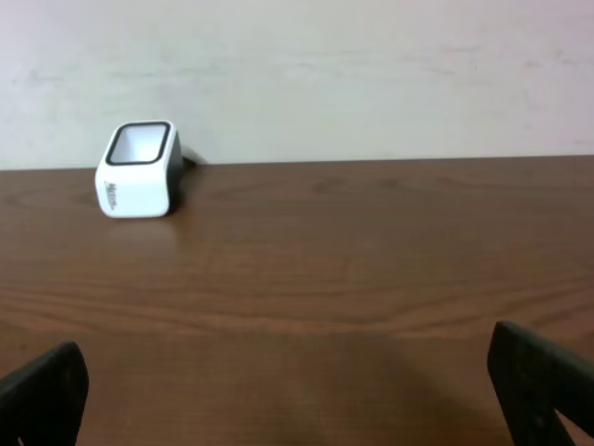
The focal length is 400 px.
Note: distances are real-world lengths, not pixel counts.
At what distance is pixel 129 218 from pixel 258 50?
27.9 cm

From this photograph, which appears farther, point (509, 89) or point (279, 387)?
point (509, 89)

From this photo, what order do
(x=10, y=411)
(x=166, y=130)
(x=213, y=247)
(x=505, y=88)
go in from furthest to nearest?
(x=505, y=88), (x=166, y=130), (x=213, y=247), (x=10, y=411)

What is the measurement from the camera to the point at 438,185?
1.769 ft

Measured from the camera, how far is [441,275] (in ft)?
1.254

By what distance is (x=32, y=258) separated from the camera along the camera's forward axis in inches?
16.64

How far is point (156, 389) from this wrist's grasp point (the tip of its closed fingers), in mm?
226

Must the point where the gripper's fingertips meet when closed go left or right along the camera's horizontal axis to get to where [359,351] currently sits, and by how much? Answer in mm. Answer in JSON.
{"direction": "right", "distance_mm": 53}

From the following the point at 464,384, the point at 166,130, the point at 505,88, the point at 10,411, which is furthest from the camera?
the point at 505,88

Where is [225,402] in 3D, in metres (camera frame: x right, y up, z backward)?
(-0.049, -0.123, -0.273)

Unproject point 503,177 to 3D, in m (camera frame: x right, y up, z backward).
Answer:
(0.275, 0.061, -0.551)

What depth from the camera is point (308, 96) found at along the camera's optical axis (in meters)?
0.564

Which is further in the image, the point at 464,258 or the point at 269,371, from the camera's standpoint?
the point at 464,258

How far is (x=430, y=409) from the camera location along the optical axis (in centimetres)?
26.7

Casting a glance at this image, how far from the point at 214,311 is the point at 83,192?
1.100ft

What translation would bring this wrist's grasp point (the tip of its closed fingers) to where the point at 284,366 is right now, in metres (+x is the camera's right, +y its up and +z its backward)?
(-0.005, -0.072, -0.204)

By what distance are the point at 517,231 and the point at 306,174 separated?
10.81 inches

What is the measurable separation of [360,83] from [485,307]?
13.46 inches

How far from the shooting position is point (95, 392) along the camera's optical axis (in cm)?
28.0

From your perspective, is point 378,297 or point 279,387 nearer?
point 279,387

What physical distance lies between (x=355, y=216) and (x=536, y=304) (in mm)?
201

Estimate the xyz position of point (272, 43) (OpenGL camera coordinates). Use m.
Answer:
(-0.033, 0.238, -0.530)

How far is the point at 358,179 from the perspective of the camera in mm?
562

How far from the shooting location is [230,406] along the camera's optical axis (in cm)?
27.0

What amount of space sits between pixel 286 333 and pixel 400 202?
0.827 feet

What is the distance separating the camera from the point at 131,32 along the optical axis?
52.8 cm

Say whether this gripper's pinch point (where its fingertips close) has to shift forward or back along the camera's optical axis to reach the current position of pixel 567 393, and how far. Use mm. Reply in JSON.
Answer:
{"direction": "back", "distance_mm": 23}
